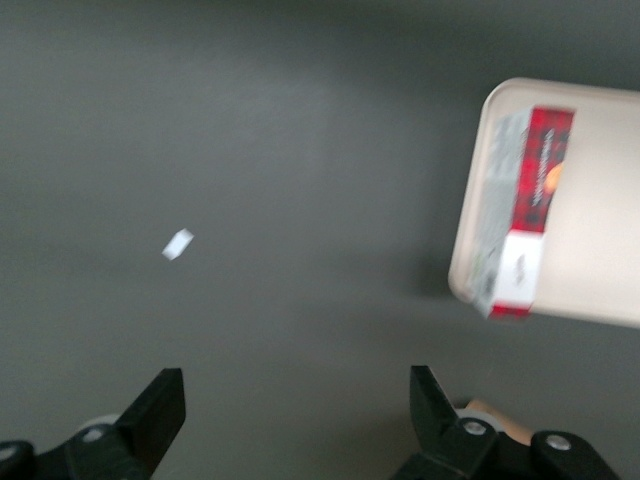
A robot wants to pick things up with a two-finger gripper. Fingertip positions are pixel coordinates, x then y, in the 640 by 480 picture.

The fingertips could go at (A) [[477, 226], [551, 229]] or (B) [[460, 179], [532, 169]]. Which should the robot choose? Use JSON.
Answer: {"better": "A", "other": "finger_hits_object"}

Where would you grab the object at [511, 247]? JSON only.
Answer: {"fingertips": [[479, 209], [557, 209]]}

